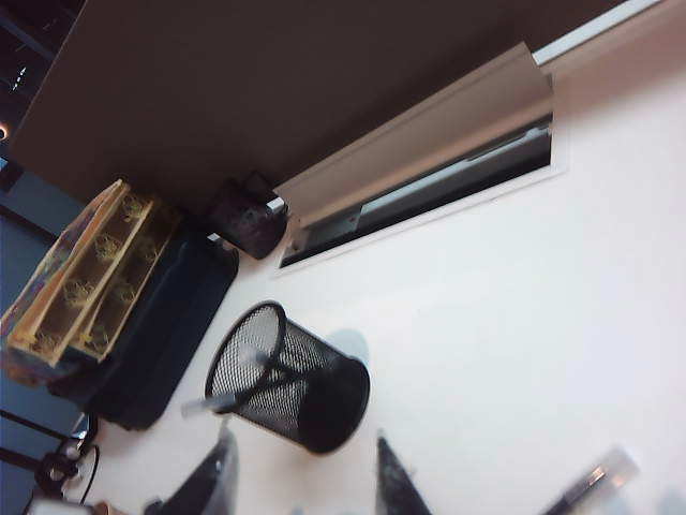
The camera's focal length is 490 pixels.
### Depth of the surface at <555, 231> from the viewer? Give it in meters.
0.349 metres

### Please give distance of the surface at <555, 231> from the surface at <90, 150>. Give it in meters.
0.682 metres

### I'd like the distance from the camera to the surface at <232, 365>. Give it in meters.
0.400 metres

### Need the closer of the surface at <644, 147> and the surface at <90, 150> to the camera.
The surface at <644, 147>

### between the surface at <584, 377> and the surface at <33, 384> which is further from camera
The surface at <33, 384>

